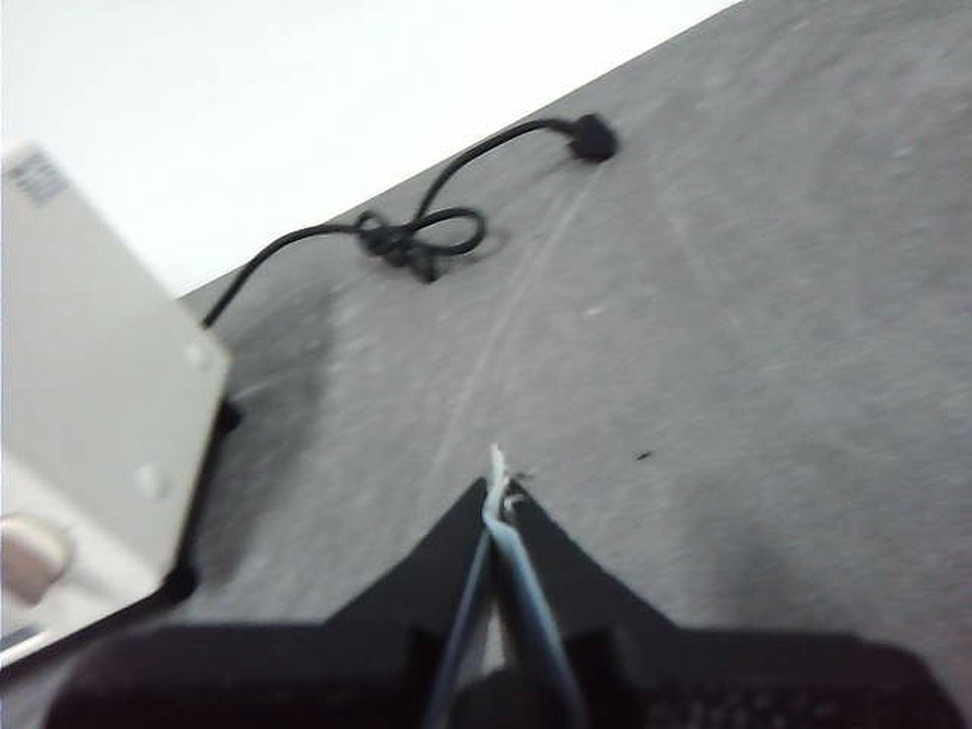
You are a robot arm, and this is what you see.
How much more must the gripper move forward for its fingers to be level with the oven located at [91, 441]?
0.158 m.
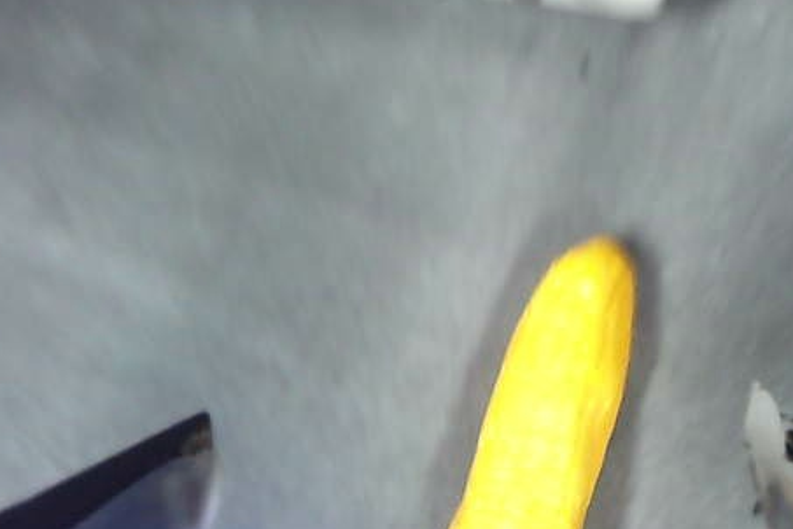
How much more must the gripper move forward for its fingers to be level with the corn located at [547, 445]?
0.090 m.
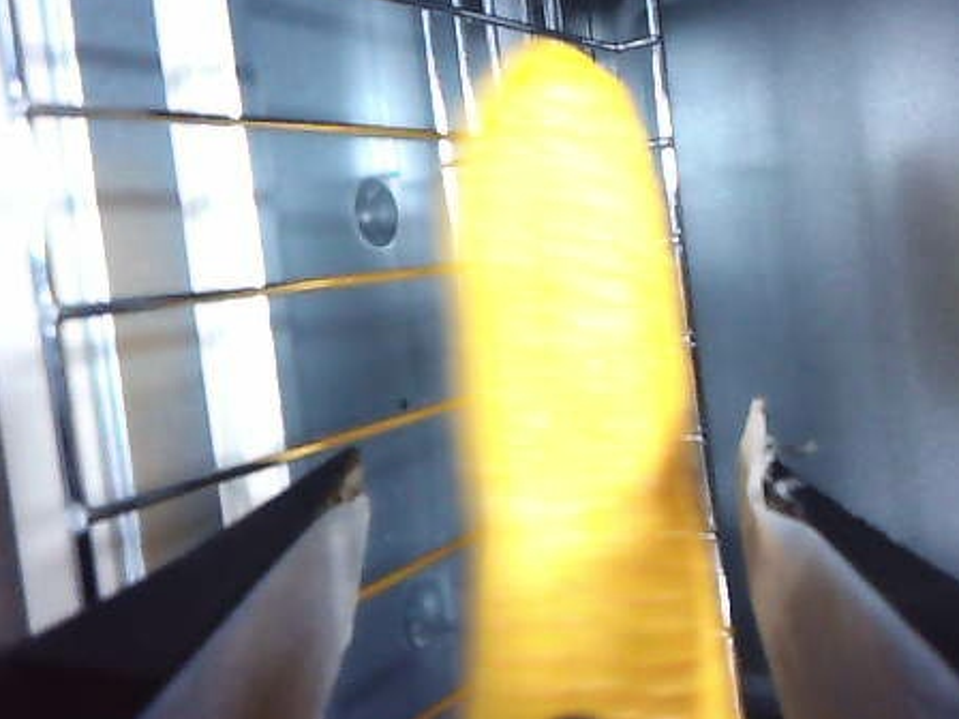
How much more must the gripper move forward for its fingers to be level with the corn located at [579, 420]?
0.033 m.
